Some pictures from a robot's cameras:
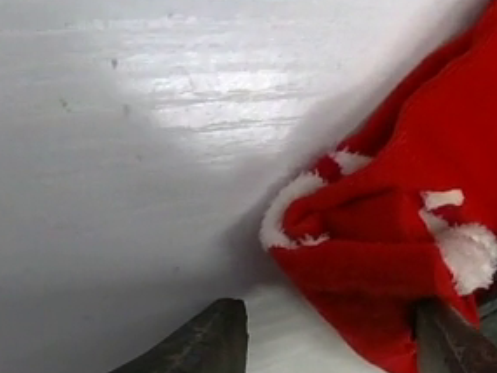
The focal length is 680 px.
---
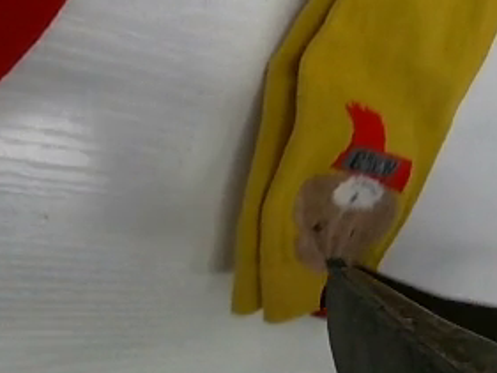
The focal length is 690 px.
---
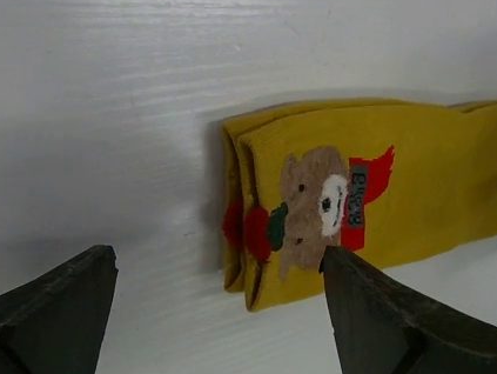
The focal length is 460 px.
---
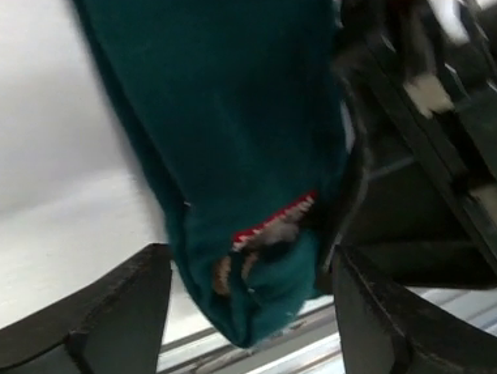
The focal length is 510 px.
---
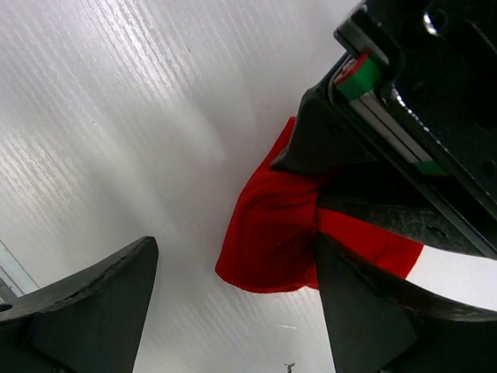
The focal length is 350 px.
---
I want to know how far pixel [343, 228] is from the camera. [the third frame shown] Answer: 20.1 cm
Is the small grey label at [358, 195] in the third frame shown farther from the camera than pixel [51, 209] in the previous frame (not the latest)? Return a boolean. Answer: True
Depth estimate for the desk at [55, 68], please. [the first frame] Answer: 11.6 cm
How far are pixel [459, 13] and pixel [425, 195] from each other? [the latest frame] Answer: 3.7 cm
